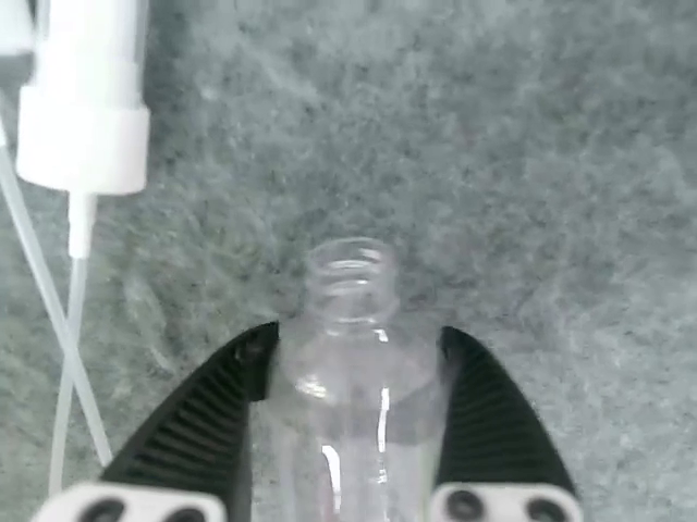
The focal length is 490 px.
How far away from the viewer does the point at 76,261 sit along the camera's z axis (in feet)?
0.40

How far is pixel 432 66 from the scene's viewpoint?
0.11m

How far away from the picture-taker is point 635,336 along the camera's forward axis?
0.13 m

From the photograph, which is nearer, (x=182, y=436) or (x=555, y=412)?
(x=182, y=436)

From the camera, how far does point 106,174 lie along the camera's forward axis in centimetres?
9.9

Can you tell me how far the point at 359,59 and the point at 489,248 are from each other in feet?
0.18

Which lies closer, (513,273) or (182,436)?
(182,436)

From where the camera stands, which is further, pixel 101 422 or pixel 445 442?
pixel 101 422

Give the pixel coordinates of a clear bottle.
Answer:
(349,371)

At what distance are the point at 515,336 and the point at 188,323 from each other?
3.45 inches

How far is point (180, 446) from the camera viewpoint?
0.293 ft

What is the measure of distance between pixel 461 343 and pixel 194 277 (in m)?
0.07

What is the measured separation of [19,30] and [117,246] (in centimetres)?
5.0

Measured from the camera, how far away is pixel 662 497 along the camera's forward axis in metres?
0.15

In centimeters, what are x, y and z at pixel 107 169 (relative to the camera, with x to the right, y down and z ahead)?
(-5.0, -1.9, 9.9)

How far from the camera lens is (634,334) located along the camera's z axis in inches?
5.24

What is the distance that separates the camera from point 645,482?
0.499 ft

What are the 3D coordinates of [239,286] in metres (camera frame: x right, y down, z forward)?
(-0.031, 0.006, 0.127)
